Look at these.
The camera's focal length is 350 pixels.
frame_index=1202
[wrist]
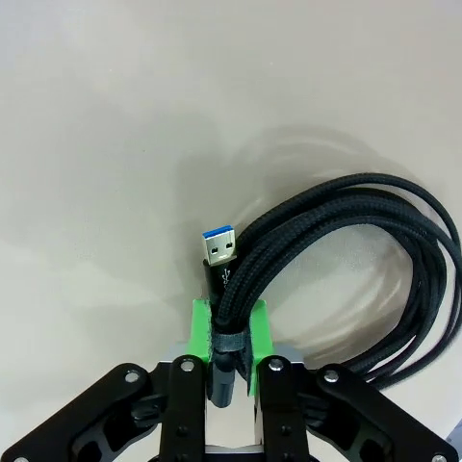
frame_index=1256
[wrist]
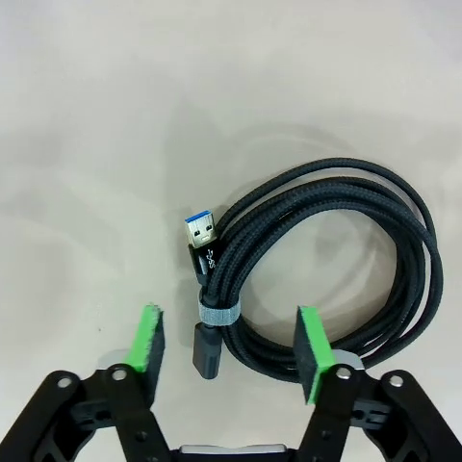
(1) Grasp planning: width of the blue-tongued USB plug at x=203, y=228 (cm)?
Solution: 1.3 cm
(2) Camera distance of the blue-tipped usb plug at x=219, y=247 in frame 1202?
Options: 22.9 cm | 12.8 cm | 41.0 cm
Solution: 12.8 cm
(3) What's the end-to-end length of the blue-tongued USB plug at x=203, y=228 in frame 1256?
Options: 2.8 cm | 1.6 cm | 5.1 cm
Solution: 2.8 cm
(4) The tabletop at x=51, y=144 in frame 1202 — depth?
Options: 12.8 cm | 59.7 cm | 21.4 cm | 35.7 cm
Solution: 12.8 cm
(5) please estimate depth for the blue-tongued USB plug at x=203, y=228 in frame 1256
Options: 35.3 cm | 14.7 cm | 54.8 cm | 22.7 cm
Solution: 14.7 cm
